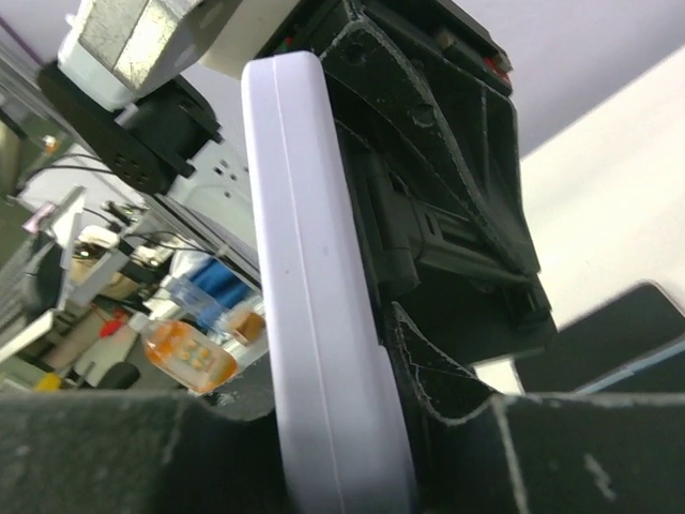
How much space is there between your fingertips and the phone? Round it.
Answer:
0.08 metres
